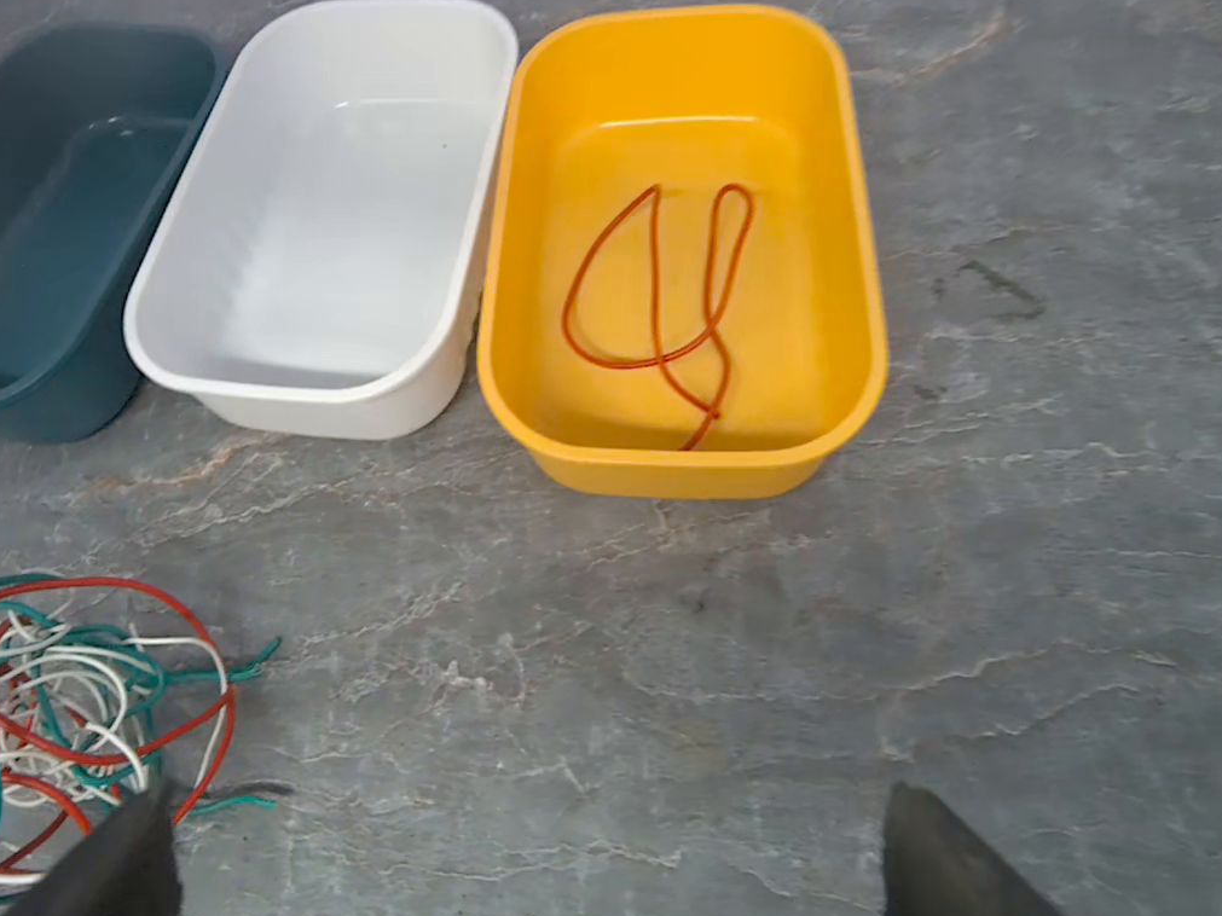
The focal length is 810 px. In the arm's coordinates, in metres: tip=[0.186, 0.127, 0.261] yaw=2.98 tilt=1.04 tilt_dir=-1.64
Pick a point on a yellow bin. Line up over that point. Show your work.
Yellow bin: at (696, 100)
Where the gripper would land: (631, 894)
Error right in the image ≈ 0.066 m
Error up in the image ≈ 0.357 m
Image right, in the arm's axes = (cos(yaw), sin(yaw)) = (cos(2.98), sin(2.98)) = (-0.987, 0.161)
Image up, in the arm's axes = (-sin(yaw), cos(yaw)) = (-0.161, -0.987)
Move = error right × image right + error up × image up = 0.066 × (-0.987, 0.161) + 0.357 × (-0.161, -0.987) = (-0.123, -0.342) m
New position = tip + move = (0.186, 0.127) + (-0.123, -0.342) = (0.063, -0.215) m
Length of the move = √((-0.123)² + (-0.342)²) = 0.363 m
Already lined up (within 0.02 m)? 0.363 ≥ 0.02, so no
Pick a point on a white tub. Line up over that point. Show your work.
White tub: at (310, 287)
Where the gripper would land: (631, 894)
Error right in the image ≈ -0.157 m
Error up in the image ≈ 0.276 m
Image right, in the arm's axes = (cos(yaw), sin(yaw)) = (cos(2.98), sin(2.98)) = (-0.987, 0.161)
Image up, in the arm's axes = (-sin(yaw), cos(yaw)) = (-0.161, -0.987)
Move = error right × image right + error up × image up = -0.157 × (-0.987, 0.161) + 0.276 × (-0.161, -0.987) = (0.111, -0.298) m
New position = tip + move = (0.186, 0.127) + (0.111, -0.298) = (0.297, -0.171) m
Length of the move = √(0.111² + (-0.298)²) = 0.318 m
Already lined up (within 0.02 m)? 0.318 ≥ 0.02, so no
